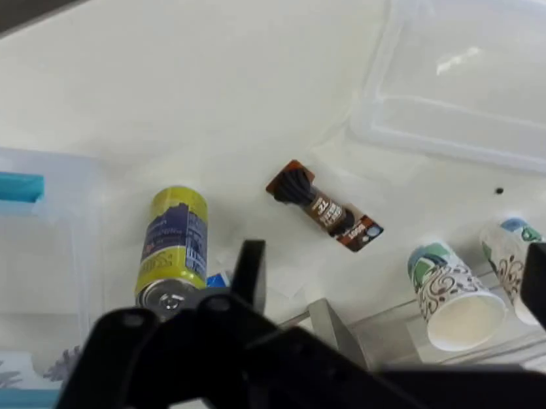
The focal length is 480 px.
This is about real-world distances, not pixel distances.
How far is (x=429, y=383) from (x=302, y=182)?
40.1cm

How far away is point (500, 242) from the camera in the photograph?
1.758 feet

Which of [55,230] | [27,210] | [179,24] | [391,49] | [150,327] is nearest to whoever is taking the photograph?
[150,327]

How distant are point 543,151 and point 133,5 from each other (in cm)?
44.4

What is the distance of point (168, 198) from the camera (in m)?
0.476

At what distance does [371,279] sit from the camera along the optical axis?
0.600 metres

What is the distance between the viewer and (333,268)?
1.911 ft

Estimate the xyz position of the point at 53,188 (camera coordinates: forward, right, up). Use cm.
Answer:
(37.9, -16.7, 1.2)

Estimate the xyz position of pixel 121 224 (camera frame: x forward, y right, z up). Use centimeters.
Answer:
(51.6, -15.8, -2.1)

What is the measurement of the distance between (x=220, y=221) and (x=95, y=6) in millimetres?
235

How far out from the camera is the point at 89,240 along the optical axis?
52.0 centimetres

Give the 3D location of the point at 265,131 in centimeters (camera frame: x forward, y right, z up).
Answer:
(47.5, -0.7, 7.2)

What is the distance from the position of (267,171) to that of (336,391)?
16.74 inches

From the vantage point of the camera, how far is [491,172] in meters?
0.528

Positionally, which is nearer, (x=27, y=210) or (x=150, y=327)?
(x=150, y=327)

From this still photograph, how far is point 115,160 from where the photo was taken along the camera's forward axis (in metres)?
0.476

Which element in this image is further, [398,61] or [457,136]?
[457,136]

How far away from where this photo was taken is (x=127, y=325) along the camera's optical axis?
0.106m

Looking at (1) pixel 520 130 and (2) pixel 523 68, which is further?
(1) pixel 520 130

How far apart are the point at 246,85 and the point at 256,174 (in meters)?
0.095

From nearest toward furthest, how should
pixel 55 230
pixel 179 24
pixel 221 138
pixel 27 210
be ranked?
pixel 27 210, pixel 179 24, pixel 221 138, pixel 55 230

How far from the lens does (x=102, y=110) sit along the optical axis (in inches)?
17.64

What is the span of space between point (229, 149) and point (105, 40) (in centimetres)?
14.5
